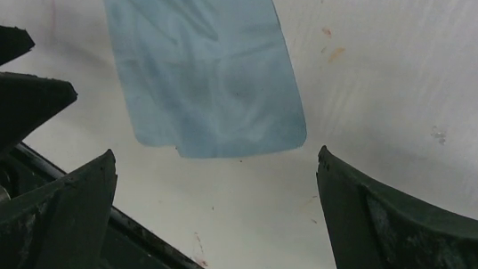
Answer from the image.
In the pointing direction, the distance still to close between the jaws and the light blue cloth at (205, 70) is 7 cm.
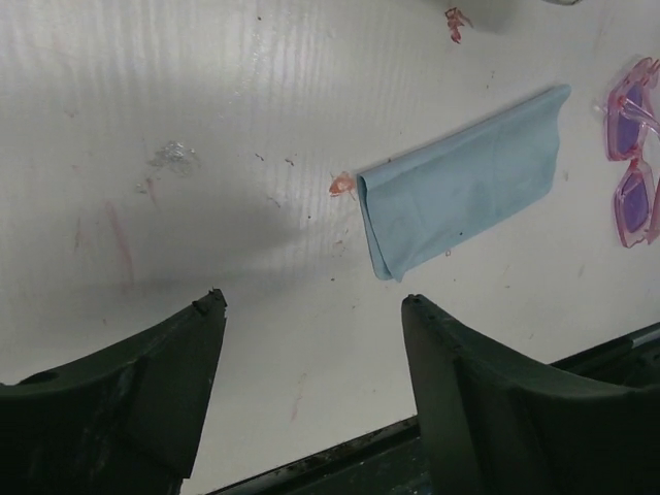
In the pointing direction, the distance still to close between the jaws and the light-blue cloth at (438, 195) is 8 cm.
